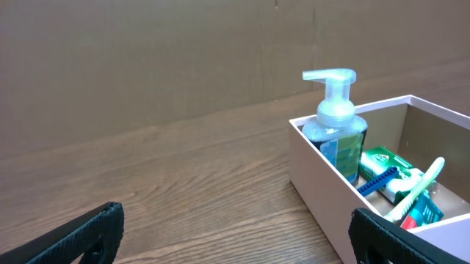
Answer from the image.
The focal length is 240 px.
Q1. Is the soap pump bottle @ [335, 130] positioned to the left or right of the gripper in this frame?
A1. Right.

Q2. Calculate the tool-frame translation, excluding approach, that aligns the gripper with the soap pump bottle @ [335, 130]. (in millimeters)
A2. Right: 117 millimeters; down: 48 millimeters.

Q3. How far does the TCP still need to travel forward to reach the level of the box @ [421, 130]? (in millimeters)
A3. ~227 millimeters.

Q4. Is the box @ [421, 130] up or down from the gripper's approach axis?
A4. Down.

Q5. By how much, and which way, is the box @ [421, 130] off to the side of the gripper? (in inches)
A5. Right: 10.2 inches.

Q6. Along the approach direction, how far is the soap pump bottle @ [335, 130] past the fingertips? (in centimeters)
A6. ~18.0 centimeters.

